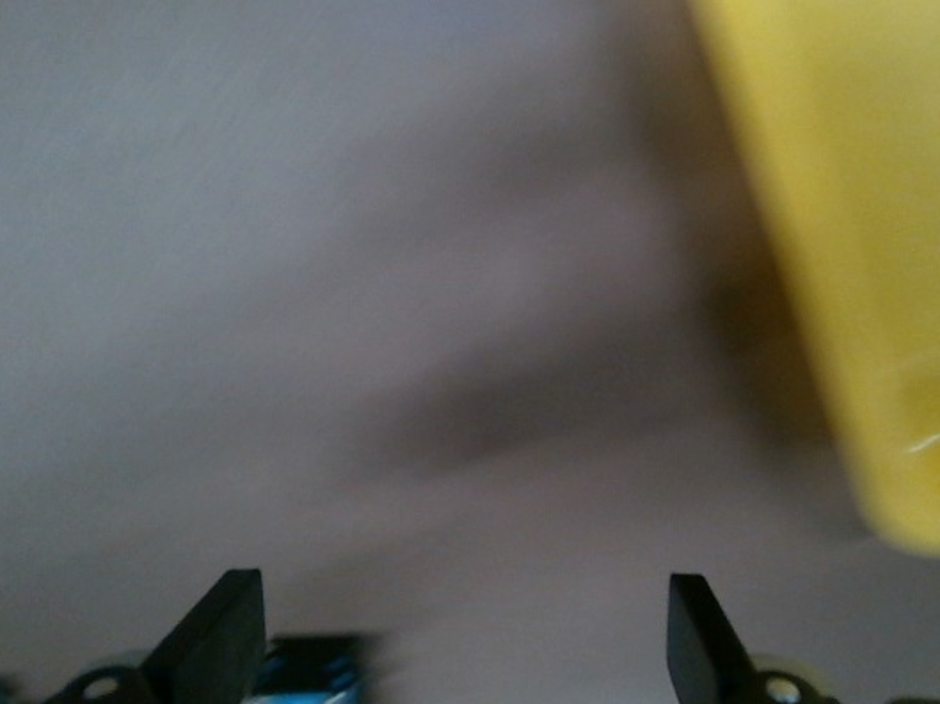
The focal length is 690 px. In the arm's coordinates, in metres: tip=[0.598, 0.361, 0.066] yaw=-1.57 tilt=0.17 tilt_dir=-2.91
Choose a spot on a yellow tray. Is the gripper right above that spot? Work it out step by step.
Yellow tray: pixel (898, 48)
Going straight down, the gripper lands at: (474, 457)
Error right in the picture: about 0.126 m
Error up in the picture: about 0.127 m
Picture right, in the arm's axes = (cos(yaw), sin(yaw)) = (cos(-1.57), sin(-1.57)) = (0.001, -1.000)
Picture up, in the arm's axes = (-sin(yaw), cos(yaw)) = (1.000, 0.001)
Move = error right * picture right + error up * picture up = 0.126 * (0.001, -1.000) + 0.127 * (1.000, 0.001) = (0.127, -0.126) m
New position = tip + move = (0.598, 0.361) + (0.127, -0.126) = (0.725, 0.235) m
Length of the move = sqrt(0.127^2 + (-0.126)^2) = 0.179 m
Lined up (within 0.02 m)? 0.179 >= 0.02, so no
